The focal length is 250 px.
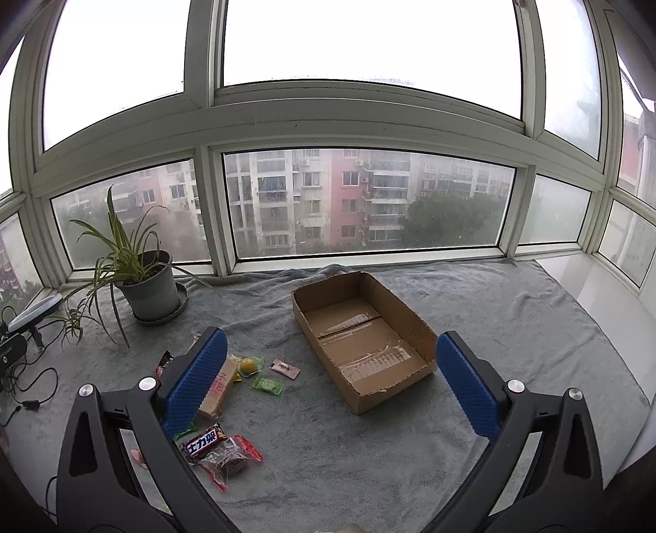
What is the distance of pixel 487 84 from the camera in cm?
46.4

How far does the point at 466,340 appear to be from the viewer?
41.7 cm

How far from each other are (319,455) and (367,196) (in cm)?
53.7

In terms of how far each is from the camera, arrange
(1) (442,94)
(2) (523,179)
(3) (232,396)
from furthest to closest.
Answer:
(2) (523,179) > (1) (442,94) > (3) (232,396)

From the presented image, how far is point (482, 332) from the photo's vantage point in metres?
0.430

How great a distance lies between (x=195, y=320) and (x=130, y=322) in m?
0.176

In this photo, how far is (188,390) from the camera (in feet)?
0.237

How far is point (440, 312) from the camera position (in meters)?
0.491

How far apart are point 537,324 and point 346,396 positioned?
474 mm

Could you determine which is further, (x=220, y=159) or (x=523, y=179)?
(x=523, y=179)

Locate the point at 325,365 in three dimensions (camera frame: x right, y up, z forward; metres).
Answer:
(-0.005, -0.162, 0.365)

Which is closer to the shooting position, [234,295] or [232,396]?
[232,396]

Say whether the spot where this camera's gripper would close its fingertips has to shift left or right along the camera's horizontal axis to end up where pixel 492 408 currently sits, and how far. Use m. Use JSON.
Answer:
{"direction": "right", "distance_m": 0.052}

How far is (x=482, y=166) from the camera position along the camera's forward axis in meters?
0.575

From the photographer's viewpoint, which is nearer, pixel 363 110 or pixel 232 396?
pixel 232 396

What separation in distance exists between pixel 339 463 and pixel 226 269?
49.3 centimetres

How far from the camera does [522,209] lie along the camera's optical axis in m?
0.602

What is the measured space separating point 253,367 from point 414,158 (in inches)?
22.07

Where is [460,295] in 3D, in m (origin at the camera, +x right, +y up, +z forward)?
(0.311, -0.084, 0.540)

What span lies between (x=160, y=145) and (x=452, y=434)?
719 millimetres

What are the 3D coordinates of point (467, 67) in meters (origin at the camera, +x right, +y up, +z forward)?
(0.360, 0.503, 0.442)

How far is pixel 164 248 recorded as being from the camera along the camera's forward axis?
0.577 meters

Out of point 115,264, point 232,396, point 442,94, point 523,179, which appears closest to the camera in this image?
point 232,396

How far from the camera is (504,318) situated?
458 millimetres

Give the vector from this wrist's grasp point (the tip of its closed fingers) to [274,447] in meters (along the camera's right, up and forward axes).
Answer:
(-0.073, -0.209, 0.129)

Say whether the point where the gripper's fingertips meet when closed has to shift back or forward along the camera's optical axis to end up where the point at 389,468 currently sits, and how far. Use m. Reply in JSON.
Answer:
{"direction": "forward", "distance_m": 0.101}

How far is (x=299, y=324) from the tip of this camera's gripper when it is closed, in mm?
348
